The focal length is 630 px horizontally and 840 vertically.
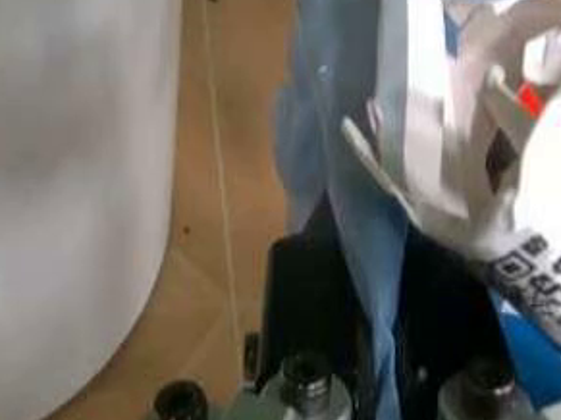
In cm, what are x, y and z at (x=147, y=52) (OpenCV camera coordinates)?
(-6.5, -5.8, 31.1)

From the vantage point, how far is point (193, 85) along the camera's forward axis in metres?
0.607

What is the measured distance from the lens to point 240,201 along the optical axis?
1.820ft

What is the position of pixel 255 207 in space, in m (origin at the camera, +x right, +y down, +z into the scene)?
(-0.021, -0.002, 0.554)

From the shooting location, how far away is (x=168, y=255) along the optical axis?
51.8 cm

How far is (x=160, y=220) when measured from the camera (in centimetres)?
45.4

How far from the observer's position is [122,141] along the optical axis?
0.326m

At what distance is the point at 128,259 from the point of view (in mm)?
407

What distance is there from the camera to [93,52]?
0.866 ft

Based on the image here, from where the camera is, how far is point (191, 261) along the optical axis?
0.519 m

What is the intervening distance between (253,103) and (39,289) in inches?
12.29

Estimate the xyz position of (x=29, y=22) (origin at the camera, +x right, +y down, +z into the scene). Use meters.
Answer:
(-0.088, -0.050, 0.226)

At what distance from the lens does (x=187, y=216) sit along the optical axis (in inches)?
21.19
